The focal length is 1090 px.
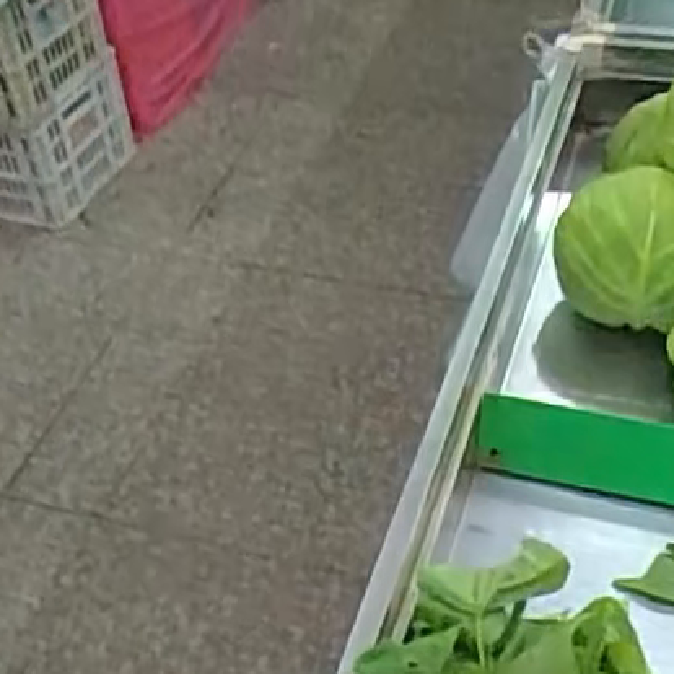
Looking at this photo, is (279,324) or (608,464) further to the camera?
(279,324)

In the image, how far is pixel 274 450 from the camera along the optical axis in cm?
173.2

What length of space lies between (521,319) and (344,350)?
92.2 cm

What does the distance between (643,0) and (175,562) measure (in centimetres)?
101.1

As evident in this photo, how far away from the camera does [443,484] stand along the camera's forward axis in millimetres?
732

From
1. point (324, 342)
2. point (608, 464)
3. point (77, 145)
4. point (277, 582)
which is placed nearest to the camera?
point (608, 464)

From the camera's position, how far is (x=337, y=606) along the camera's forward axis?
5.002 feet

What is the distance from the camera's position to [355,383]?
5.788 feet

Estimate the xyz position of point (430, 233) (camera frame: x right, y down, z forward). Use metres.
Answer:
(0.172, -0.190, 2.005)

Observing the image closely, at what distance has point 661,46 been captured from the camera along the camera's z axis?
106.1 cm

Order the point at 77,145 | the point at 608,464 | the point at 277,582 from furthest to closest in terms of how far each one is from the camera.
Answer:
the point at 77,145 > the point at 277,582 > the point at 608,464

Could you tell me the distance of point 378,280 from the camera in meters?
1.964

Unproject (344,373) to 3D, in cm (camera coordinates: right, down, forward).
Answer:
(1.2, 6.0, 178.5)

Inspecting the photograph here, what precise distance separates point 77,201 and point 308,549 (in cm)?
87.7

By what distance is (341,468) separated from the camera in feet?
5.528

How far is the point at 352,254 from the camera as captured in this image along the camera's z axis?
2.083 metres

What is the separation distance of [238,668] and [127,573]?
22.9cm

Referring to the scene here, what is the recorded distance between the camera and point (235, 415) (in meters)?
1.784

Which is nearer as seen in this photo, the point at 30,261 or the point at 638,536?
the point at 638,536

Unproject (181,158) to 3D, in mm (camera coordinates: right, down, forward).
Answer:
(-327, -376, 2310)

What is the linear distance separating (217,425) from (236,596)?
1.076 feet

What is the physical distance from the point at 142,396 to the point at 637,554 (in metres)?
1.186

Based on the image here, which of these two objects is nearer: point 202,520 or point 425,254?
point 202,520
